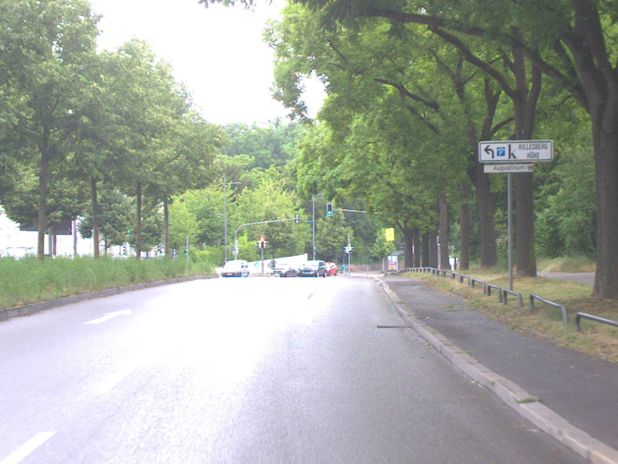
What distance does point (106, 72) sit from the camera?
38.5 metres

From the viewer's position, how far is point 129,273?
42.6m

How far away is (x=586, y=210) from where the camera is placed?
73.8 metres

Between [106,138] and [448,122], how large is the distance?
39.7 ft

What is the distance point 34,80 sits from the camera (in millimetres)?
31082

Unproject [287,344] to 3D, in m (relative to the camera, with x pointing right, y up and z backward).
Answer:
(-0.27, -1.40, -21.08)

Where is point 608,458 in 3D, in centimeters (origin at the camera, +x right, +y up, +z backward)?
(185, -139, -1037)

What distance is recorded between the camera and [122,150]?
1807 inches

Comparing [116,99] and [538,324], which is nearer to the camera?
[538,324]

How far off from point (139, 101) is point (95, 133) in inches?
55.7

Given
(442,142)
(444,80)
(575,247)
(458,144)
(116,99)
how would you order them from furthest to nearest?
(575,247)
(444,80)
(458,144)
(442,142)
(116,99)

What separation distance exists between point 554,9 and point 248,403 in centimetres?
867

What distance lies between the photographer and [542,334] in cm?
2174

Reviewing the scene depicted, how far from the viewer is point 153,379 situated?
636 inches

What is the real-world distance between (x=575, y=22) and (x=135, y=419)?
11772 millimetres

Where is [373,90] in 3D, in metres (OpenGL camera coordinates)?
(1.75, 3.82, -45.59)

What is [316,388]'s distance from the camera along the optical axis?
1554cm

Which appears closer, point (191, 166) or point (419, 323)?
point (419, 323)

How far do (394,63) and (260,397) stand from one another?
32.3 metres

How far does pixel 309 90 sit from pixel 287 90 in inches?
22.7

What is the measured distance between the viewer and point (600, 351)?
17.9 metres

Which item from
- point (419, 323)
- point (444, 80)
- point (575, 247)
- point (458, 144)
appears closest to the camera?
point (419, 323)

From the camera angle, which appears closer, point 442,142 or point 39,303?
point 39,303
